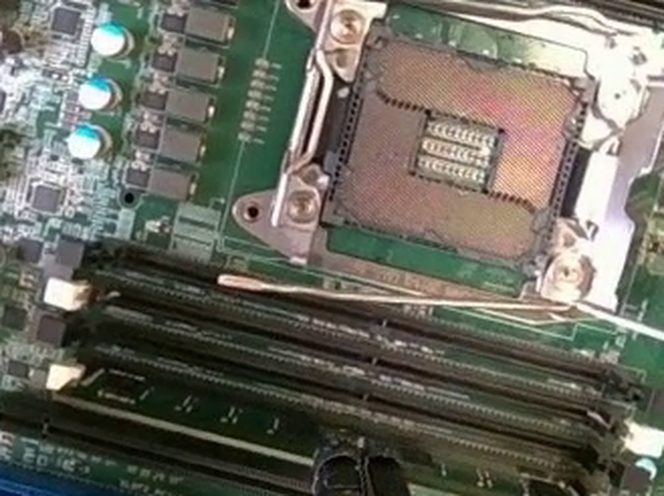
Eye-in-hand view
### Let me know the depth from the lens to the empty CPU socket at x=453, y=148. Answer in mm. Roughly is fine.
202

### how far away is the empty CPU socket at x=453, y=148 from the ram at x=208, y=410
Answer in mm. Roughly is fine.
90

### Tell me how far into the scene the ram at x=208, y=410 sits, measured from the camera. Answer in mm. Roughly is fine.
195

